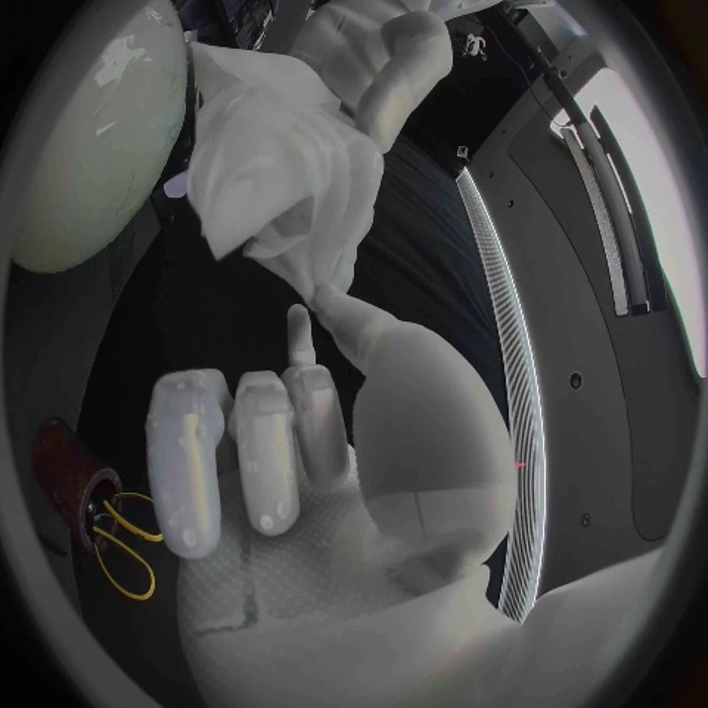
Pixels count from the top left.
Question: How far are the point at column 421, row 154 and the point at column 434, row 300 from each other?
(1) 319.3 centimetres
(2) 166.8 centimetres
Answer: 2

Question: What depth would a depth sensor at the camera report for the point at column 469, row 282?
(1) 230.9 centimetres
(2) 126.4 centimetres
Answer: 2

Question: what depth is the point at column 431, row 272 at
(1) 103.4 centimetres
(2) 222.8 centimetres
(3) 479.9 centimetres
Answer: 1

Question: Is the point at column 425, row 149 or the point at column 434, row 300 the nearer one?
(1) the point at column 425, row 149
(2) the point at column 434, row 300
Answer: 2

